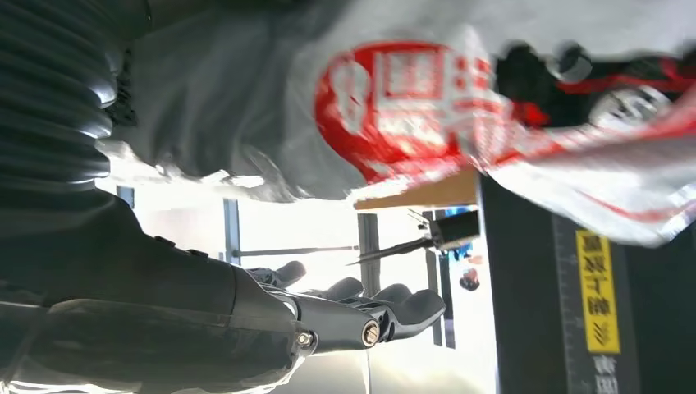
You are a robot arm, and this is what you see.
For point [519, 372] versus point [463, 185], closer to the camera is point [519, 372].
The depth at point [570, 351] is 28.0 cm.
The distance between the lens and point [642, 267] is 27.1 cm.
Measured from the camera, point [549, 297] is 28.6 cm away.
In the real scene, point [436, 335] and point [519, 372] are separated by 319.9 cm, point to point.
